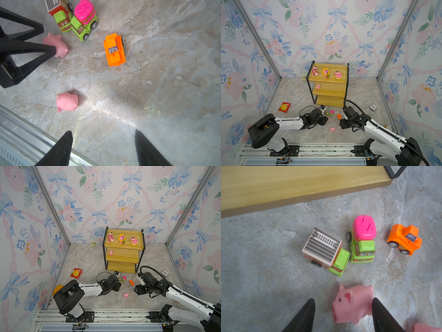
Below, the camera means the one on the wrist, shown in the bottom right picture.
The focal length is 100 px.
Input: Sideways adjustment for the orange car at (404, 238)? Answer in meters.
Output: 0.086 meters to the right
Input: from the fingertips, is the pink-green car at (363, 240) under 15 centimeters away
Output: yes
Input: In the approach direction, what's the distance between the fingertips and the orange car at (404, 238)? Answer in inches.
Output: 2.4 inches
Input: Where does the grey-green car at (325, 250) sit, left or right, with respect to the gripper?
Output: left
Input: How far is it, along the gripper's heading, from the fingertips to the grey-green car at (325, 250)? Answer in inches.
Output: 0.7 inches
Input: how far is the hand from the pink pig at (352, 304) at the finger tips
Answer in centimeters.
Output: 1.0 centimeters
